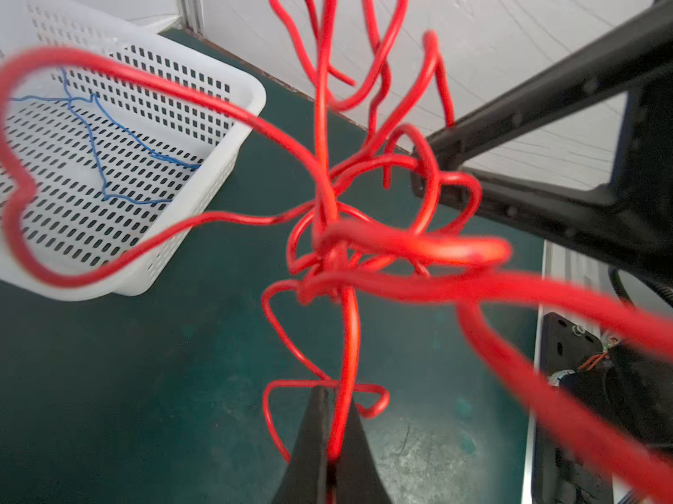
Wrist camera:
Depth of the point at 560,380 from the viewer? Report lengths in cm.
Its depth is about 31.4cm.
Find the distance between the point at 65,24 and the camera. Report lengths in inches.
11.9in, roughly.
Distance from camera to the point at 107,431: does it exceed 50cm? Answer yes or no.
no
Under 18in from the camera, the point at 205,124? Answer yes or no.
yes
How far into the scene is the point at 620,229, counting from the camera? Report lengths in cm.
It's 8.0cm away.
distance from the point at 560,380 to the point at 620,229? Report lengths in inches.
Close to 12.4in.
